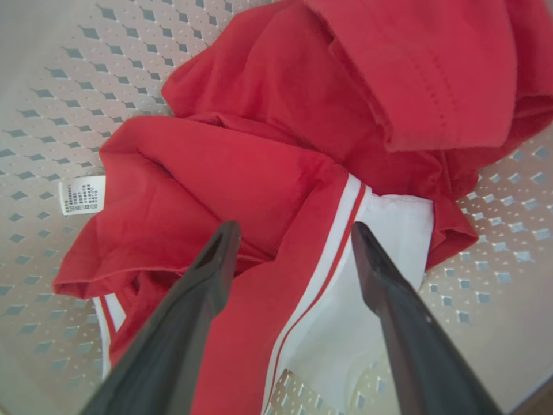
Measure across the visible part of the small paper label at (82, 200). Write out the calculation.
Real size: about 2.8 cm
Edges: (81, 177), (84, 213)
Apparent size = sqrt((84 - 81)^2 + (213 - 177)^2) = 36 px
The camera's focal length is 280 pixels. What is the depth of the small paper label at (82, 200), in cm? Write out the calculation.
Distance from the camera = focal length * real size / apparent size = 280 * 2.8 / 36 = 21.8 cm
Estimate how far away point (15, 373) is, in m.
0.136
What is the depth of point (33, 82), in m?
0.136
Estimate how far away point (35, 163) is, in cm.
16.9
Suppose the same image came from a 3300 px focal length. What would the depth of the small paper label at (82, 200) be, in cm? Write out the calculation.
Distance from the camera = focal length * real size / apparent size = 3300 * 2.8 / 36 = 256.7 cm
